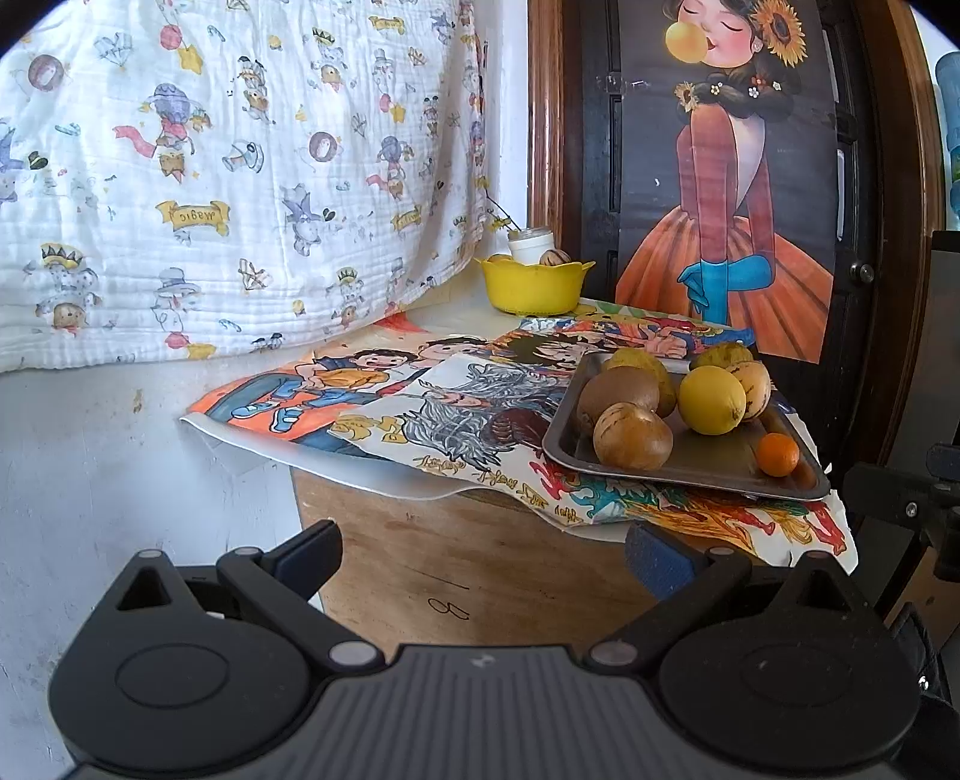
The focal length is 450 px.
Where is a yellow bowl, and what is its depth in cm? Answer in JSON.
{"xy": [545, 291], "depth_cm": 72.2}
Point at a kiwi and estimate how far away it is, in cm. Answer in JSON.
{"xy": [624, 383], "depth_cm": 30.7}
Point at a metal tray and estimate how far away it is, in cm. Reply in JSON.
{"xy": [735, 450], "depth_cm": 30.4}
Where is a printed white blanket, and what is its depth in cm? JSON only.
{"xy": [225, 177], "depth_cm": 29.0}
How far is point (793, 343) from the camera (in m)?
0.944
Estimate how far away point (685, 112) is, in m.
0.827
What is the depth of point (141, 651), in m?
0.046
